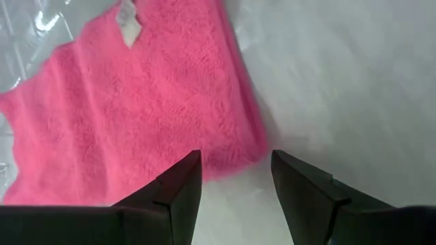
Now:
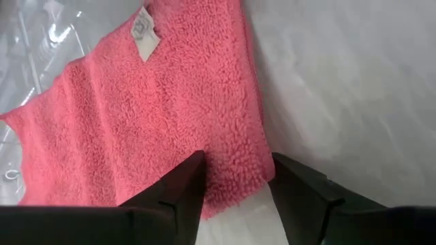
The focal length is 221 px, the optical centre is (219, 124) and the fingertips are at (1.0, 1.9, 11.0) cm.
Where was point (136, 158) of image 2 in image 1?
[124, 137]
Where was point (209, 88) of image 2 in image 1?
[194, 73]
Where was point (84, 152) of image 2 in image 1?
[75, 133]
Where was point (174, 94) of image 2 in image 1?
[158, 77]
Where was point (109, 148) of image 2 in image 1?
[99, 128]
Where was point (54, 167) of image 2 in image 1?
[46, 148]
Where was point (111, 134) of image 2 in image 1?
[100, 115]
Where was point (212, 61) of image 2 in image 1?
[193, 48]
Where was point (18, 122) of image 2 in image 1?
[8, 107]
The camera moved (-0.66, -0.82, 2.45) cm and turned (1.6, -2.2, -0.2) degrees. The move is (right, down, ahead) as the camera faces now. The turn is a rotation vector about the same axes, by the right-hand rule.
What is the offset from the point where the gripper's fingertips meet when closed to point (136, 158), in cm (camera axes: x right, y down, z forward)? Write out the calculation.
In image 1: (124, 137)
Lens distortion: small
Corrected for the turn = (124, 137) rotated by (-1.6, 2.2, 0.2) degrees = (134, 143)
Shift in y = 143 − 158 = -15 px
Pixels from centre = 143 − 124 = 19 px
Depth = (focal length × move down − pixels from centre × move ahead) / shift = (221 × (-0.82) − 19 × 2.45) / (-15) = (-181.22 − 46.55) / (-15) = -227.77 / (-15) = 15.2 cm
Right of the camera = (x − centre x) × depth / focal length = (136 − 219) × 15.2 / 221 = -5.7 cm
Down from the camera = (y − centre y) × depth / focal length = (158 − 124) × 15.2 / 221 = 2.3 cm
From the fingertips = (right, down, depth) − fingertips = (-5.7, 2.3, 15.2) − (1.0, 1.9, 11.0) = (-6.7, 0.4, 4.2) cm
Would closing now pinch that exact spot? no
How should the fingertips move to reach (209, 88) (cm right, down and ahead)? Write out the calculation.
In image 1: (194, 73)
Lens distortion: small
Corrected for the turn = (194, 73) rotated by (-1.6, 2.2, 0.2) degrees = (203, 80)
Shift in y = 80 − 88 = -8 px, too small to triangulate
Depth by eye ≈ 11.6 cm
Right of the camera = (x − centre x) × depth / focal length = (209 − 219) × 11.6 / 221 = -0.5 cm
Down from the camera = (y − centre y) × depth / focal length = (88 − 124) × 11.6 / 221 = -1.9 cm
From the fingertips = (right, down, depth) − fingertips = (-0.5, -1.9, 11.6) − (1.0, 1.9, 11.0) = (-1.5, -3.8, 0.6) cm
Would closing now pinch that exact spot? no
